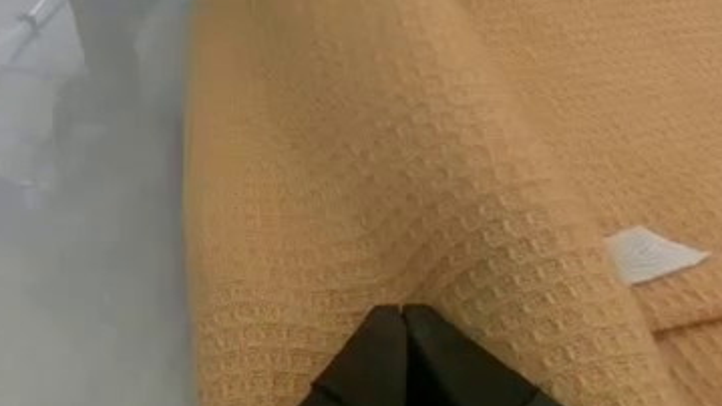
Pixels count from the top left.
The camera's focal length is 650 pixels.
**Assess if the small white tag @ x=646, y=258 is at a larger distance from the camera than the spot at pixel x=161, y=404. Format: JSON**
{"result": true}

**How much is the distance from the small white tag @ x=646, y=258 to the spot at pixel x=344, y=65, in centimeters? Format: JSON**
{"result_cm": 7.9}

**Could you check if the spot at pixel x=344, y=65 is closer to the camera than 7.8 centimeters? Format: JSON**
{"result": false}

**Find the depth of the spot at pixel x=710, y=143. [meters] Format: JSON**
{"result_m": 0.173}

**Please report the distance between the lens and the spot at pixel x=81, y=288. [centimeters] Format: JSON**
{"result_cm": 13.2}

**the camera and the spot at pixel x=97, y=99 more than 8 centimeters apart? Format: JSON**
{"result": true}

